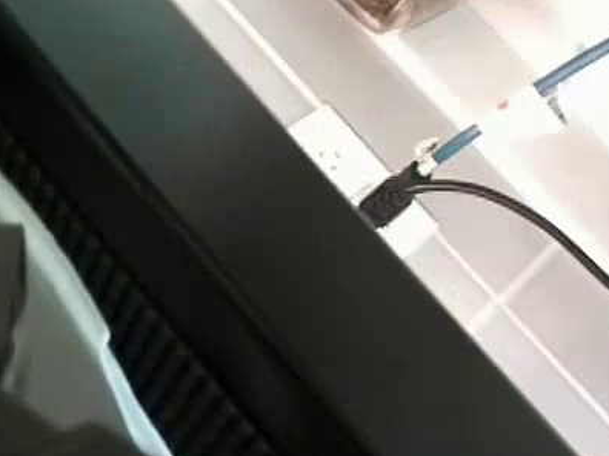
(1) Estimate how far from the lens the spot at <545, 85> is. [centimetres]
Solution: 71.5
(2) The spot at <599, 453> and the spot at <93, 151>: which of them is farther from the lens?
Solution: spot at <599, 453>
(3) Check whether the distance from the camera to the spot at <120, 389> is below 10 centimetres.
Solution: nope
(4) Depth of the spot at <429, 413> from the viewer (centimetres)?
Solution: 24.5
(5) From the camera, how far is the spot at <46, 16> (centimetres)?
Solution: 24.8
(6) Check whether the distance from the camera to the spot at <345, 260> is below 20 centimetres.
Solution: nope
